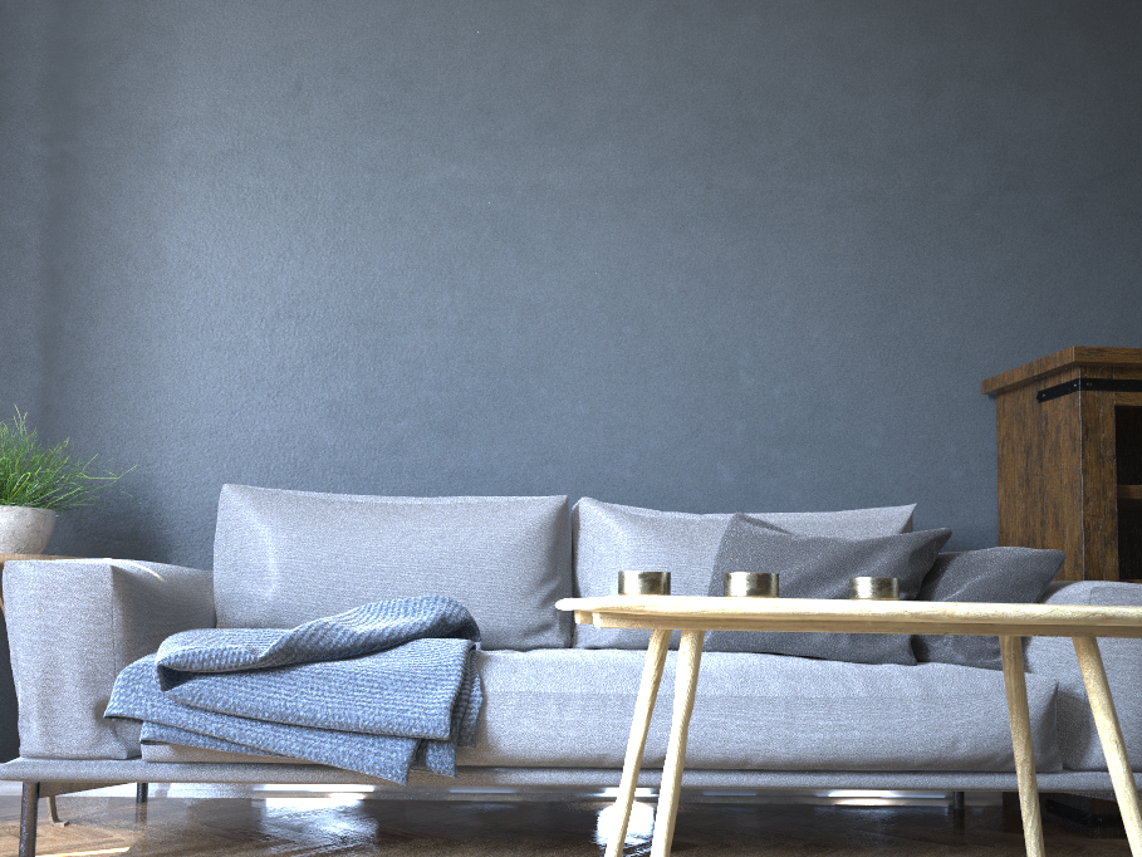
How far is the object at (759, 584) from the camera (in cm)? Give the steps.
Edge pixels: (617, 582), (899, 588)
True size ≈ 37.2 cm
Size in the image = sqrt((899 - 617)^2 + (588 - 582)^2) = 282 px
Focal length ≈ 1110 px
Depth = focal length * true size / size in the image = 1110 * 37.2 / 282 = 146.4 cm
